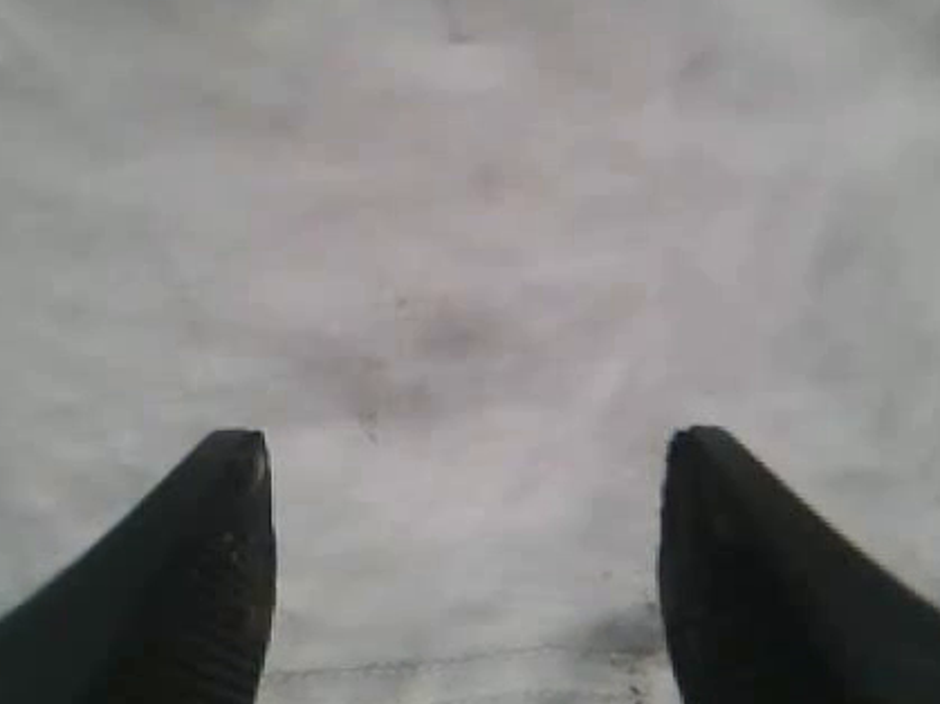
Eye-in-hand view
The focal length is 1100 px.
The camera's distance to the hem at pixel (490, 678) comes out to 181 mm.
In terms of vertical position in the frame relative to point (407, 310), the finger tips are further down.
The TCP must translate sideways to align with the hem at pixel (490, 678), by 3 mm right.
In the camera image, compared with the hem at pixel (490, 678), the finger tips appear higher.
